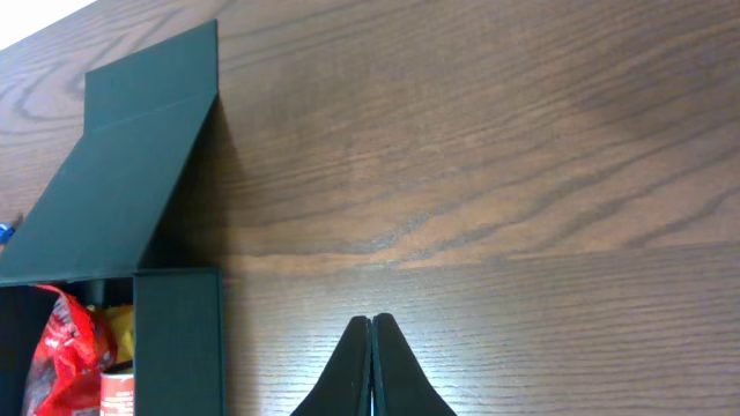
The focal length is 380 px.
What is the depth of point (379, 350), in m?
0.07
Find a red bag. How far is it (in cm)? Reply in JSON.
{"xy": [75, 348], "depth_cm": 29.6}
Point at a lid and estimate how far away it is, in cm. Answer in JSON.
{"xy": [81, 238], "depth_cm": 30.2}
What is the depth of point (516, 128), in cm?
24.8
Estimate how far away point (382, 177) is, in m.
0.28
